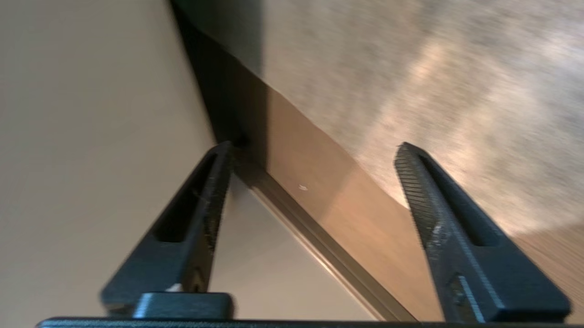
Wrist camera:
> What's the range from the camera to the point at [408, 287]? Spell it out.
Sixty-six centimetres
> What's the range from the camera to the point at [29, 24]? Spell it out.
Twenty-one centimetres
> What's the range from the camera to the point at [304, 92]? Spell it out.
Forty-six centimetres
> What's the range from the camera to the point at [30, 151]? Spell it out.
Twenty-eight centimetres
> What's the range from the camera to the point at [539, 212]? Spell it out.
Twenty-nine centimetres
